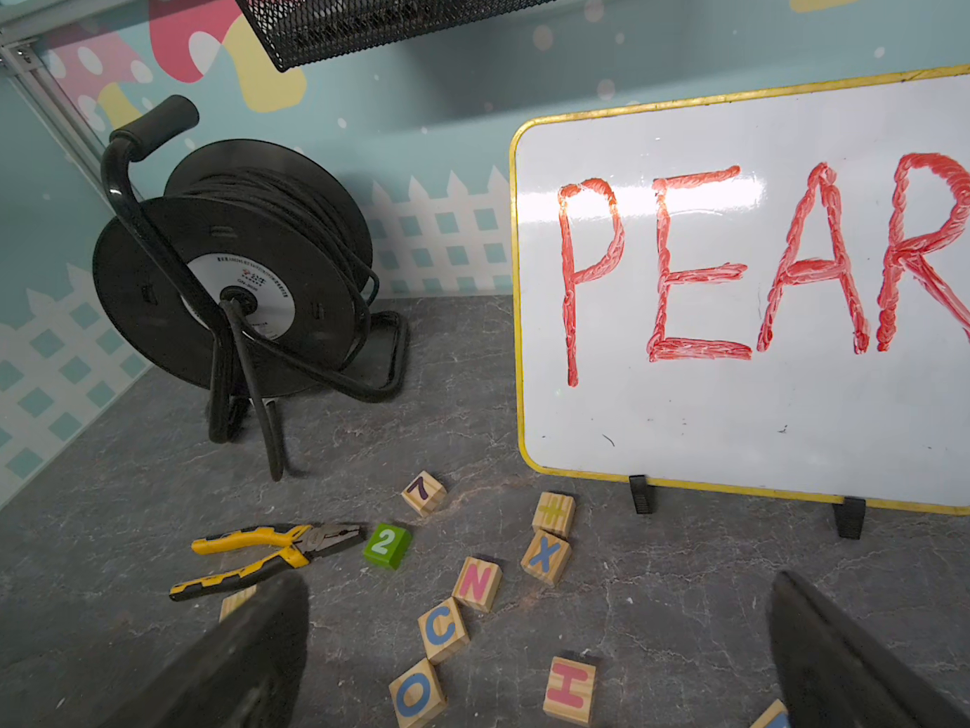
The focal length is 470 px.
* **forward distance from fingertips along the tool axis to the whiteboard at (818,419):** 9.1 in.
* **TCP correction for the block at (416,692):** Left: 3.4 in, down: 10.4 in.
* **the pliers lateral side vs the fingertips:** Left.
* **sensor-to-pliers distance:** 17.0 in.
* **gripper lateral delta to the whiteboard:** Right: 8.2 in.
* **end effector to the block at (416,692) axial:** 5.1 in.
